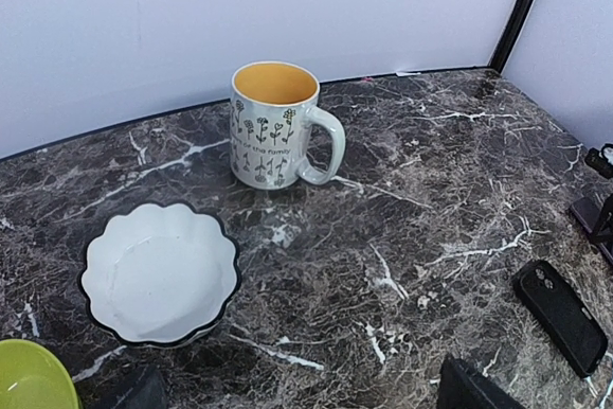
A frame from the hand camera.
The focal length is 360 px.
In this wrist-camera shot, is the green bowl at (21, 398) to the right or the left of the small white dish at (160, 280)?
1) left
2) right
1
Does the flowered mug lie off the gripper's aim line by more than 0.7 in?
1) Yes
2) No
1
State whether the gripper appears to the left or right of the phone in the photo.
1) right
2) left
2
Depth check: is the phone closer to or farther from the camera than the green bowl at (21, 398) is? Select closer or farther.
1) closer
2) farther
2
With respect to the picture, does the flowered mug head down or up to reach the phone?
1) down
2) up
1
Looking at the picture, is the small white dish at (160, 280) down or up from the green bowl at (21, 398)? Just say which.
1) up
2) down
1
